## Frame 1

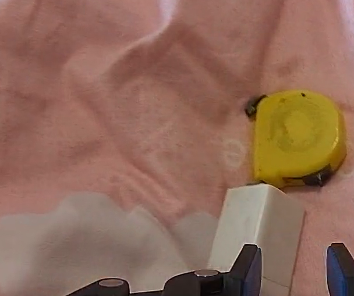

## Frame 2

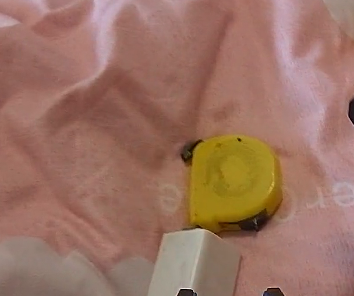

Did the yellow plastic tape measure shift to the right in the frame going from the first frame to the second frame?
no

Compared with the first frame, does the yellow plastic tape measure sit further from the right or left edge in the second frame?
right

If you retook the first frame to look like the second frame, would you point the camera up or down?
up

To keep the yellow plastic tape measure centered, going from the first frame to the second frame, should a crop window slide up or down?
down

